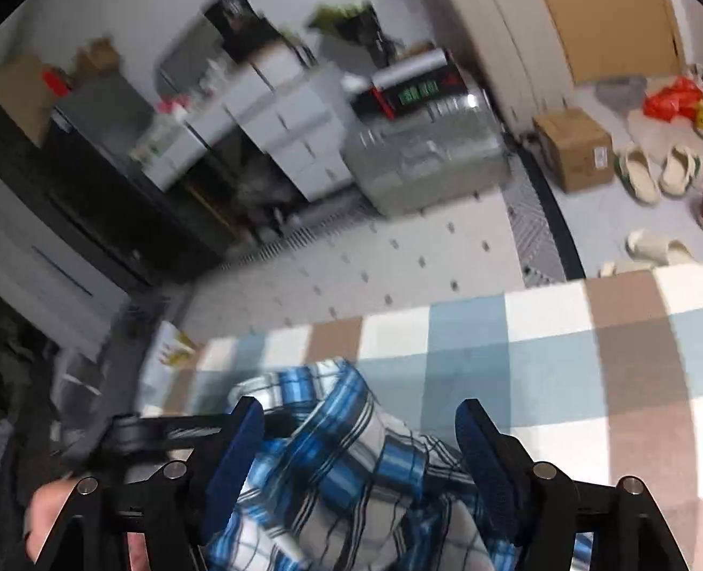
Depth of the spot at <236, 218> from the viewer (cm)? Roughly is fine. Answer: Approximately 159 cm.
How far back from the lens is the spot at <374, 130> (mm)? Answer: Roughly 833 mm from the viewpoint.
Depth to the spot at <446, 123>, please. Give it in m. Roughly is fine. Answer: I'd estimate 0.75 m.
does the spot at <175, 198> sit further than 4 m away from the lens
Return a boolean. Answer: false
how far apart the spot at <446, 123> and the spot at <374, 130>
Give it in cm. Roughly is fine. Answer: That's roughly 19 cm.
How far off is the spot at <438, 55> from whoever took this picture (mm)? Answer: 657 mm from the camera.
